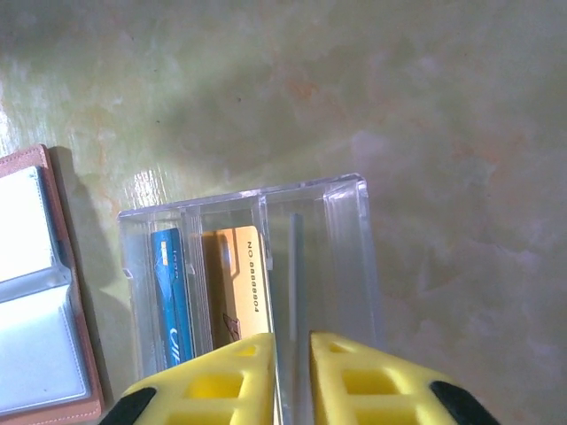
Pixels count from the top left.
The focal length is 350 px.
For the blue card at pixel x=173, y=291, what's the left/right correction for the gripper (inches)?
left by 2 inches
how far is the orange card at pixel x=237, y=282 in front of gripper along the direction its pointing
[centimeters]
~4 centimeters
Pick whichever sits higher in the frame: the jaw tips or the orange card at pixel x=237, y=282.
the orange card at pixel x=237, y=282
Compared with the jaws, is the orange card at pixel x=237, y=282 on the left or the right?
left
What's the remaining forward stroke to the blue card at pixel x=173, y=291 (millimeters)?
~50 millimeters
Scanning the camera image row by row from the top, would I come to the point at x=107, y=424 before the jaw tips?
no
